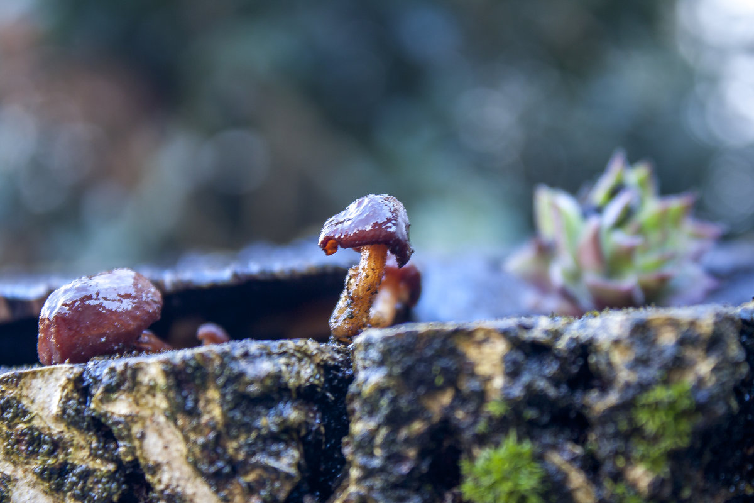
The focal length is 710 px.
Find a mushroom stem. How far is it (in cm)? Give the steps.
Location: (359, 293)
Opposite edges: (339, 340), (379, 244)
Apparent size = sqrt((379 - 339)**2 + (340 - 244)**2) = 104 px
Real size ~ 2.2 cm
Depth = focal length * real size / apparent size = 710 * 2.2 / 104 = 15.0 cm
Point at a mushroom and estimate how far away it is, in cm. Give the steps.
Location: (373, 245)
Opposite edges: (343, 341), (382, 193)
Apparent size = sqrt((382 - 343)**2 + (341 - 193)**2) = 153 px
Real size ~ 3.0 cm
Depth = focal length * real size / apparent size = 710 * 3.0 / 153 = 13.9 cm
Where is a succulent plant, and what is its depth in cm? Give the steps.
Location: (616, 244)
Opposite edges: (509, 258), (720, 234)
Apparent size = sqrt((720 - 509)**2 + (258 - 234)**2) = 212 px
Real size ~ 6.8 cm
Depth = focal length * real size / apparent size = 710 * 6.8 / 212 = 22.8 cm
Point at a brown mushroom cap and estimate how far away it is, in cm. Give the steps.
Location: (95, 317)
Opposite edges: (37, 344), (156, 290)
Apparent size = sqrt((156 - 37)**2 + (344 - 290)**2) = 131 px
Real size ~ 2.7 cm
Depth = focal length * real size / apparent size = 710 * 2.7 / 131 = 14.6 cm
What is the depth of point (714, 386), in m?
0.117
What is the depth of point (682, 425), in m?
0.117
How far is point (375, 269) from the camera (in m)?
0.151
